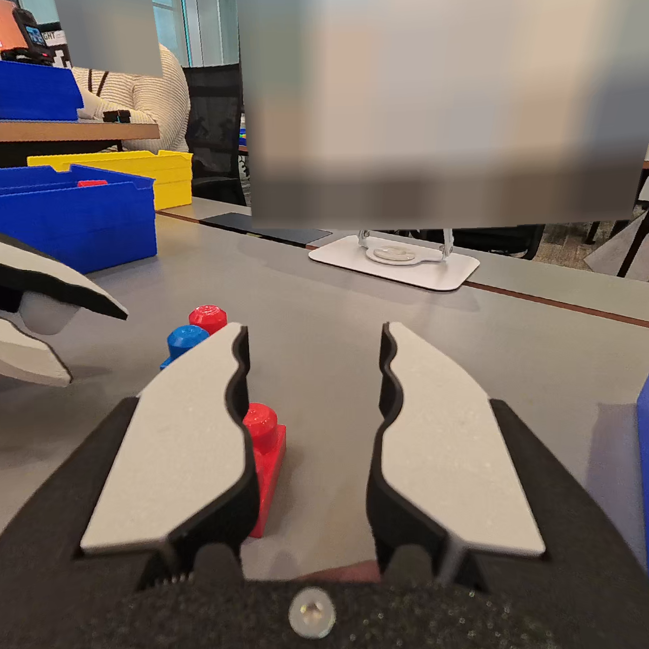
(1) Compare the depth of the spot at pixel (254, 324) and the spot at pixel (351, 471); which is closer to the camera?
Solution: The spot at pixel (351, 471).
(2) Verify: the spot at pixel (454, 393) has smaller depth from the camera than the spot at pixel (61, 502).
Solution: No.
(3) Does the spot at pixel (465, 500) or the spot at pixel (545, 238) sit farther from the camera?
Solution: The spot at pixel (545, 238).
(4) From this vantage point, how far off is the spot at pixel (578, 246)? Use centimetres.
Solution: About 345.2 cm.
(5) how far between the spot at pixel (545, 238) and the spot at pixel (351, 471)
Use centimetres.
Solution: About 406.0 cm.
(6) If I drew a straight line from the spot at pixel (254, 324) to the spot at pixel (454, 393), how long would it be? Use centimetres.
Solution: About 30.4 cm.
